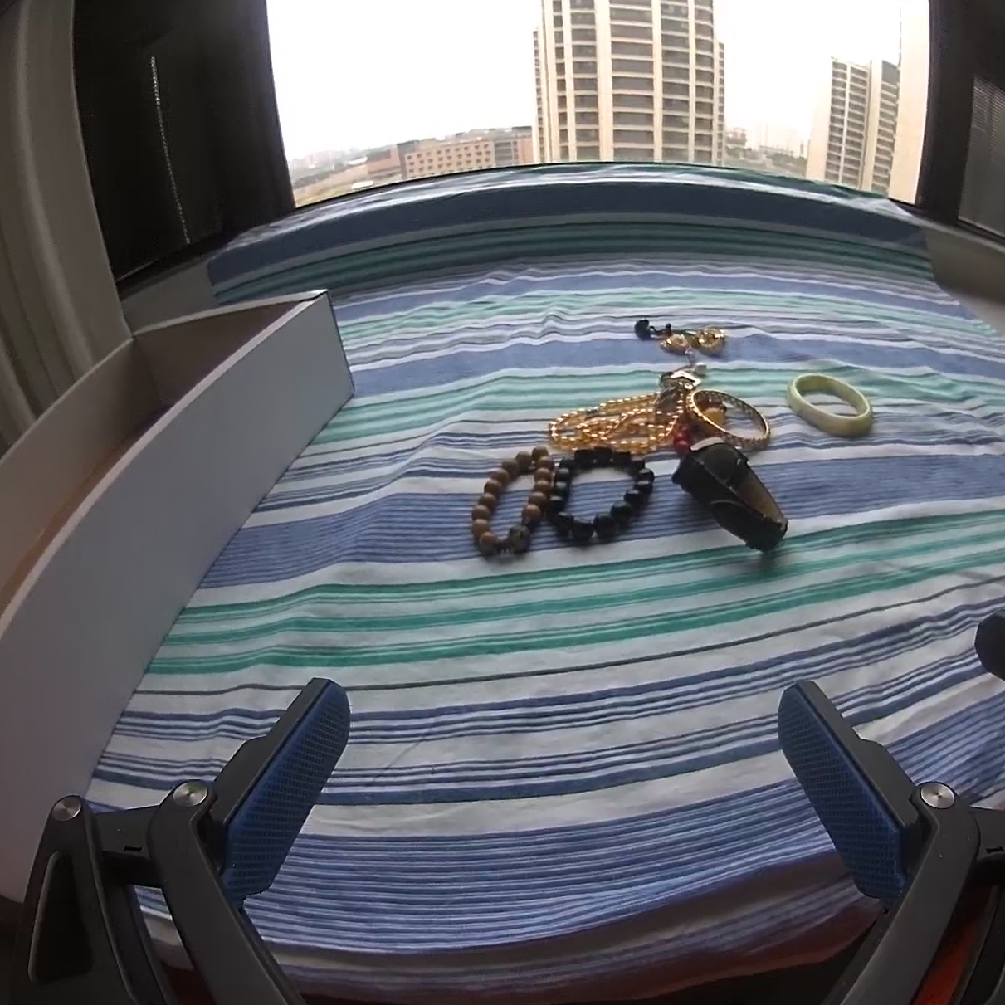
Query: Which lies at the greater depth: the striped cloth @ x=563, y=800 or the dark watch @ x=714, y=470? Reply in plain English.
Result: Probably the dark watch.
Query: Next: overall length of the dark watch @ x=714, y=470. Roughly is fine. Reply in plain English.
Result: I'd say 3 inches.
